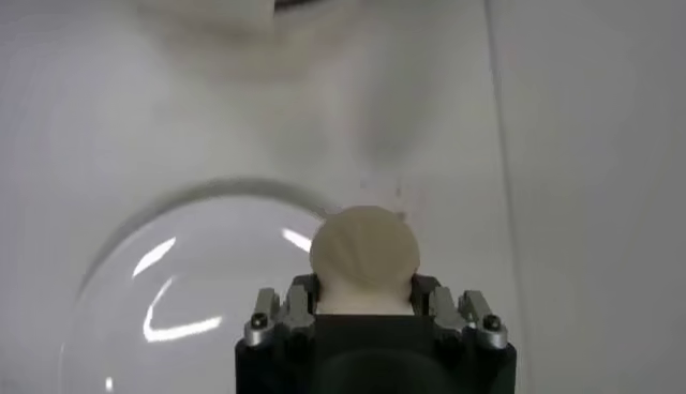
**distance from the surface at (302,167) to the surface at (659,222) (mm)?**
321 mm

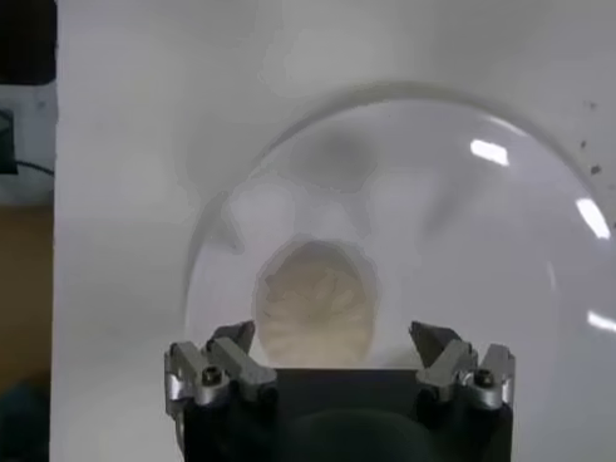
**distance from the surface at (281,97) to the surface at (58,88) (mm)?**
161 mm

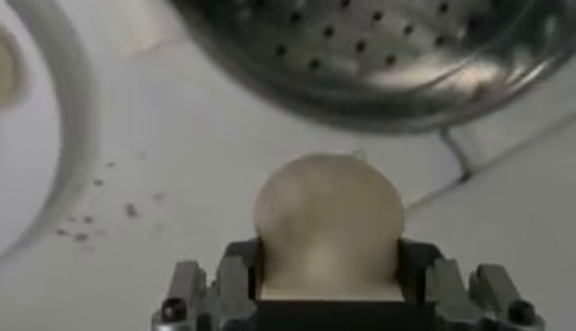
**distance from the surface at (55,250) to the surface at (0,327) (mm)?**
102 mm

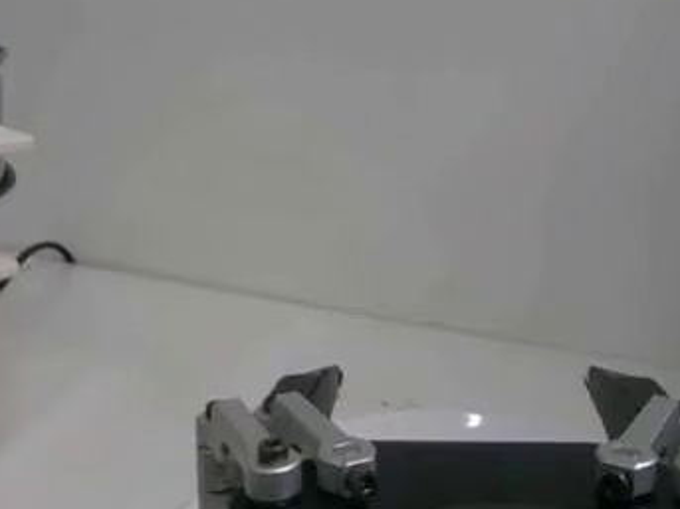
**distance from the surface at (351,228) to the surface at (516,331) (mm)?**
177 mm

